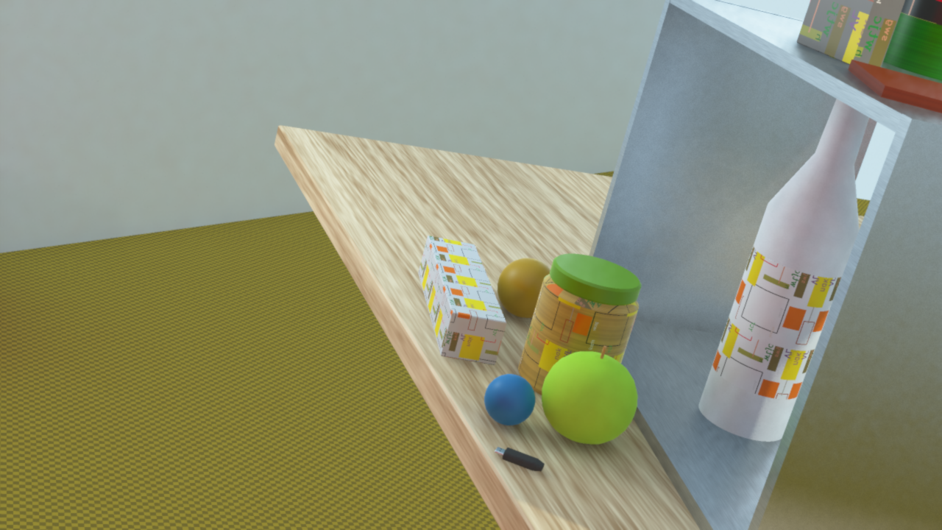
- Determine whether the plug seen at column 520, row 458 is located at a distance greater than 0.47 m from the camera. Answer yes or no.
- yes
- How far are the plug seen at column 520, row 458 and the box seen at column 461, row 301 from each other in metres?
- The distance from the plug seen at column 520, row 458 to the box seen at column 461, row 301 is 0.21 m.
- What is the depth value of the box seen at column 461, row 301 in metres?
- The box seen at column 461, row 301 is at a depth of 1.10 m.
- Do you think the ball seen at column 509, row 400 or the surface at column 652, row 232 is closer to the camera?
- Out of the ball seen at column 509, row 400 and the surface at column 652, row 232, closest to the camera is the ball seen at column 509, row 400.
- the depth at the surface at column 103, row 464 in metres?
- The z-distance from the camera to the surface at column 103, row 464 is 2.54 m.
- Tell me how far into the scene the surface at column 525, row 135 sits, measured from the camera. Give it in metres.
- Along the camera's viewing axis, the surface at column 525, row 135 is 5.23 m out.
- Say how much deeper the surface at column 708, row 349 sits than the surface at column 798, row 436. Give it in metres.
- The surface at column 708, row 349 sits deeper in the scene than the surface at column 798, row 436, by 0.42 m.
- Tell me how far into the scene the surface at column 729, row 288 sits, measured from the camera. Give it in metres.
- The distance from the camera to the surface at column 729, row 288 comes out to 1.27 m.
